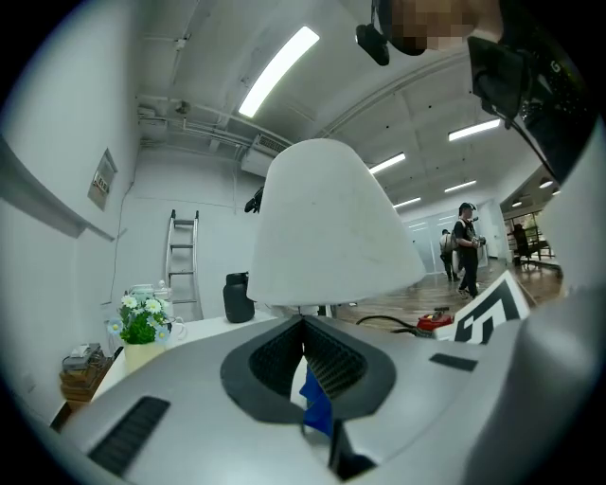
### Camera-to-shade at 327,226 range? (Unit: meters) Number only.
0.10

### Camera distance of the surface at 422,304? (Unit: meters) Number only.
2.06

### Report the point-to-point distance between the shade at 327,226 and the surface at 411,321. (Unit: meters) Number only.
2.46

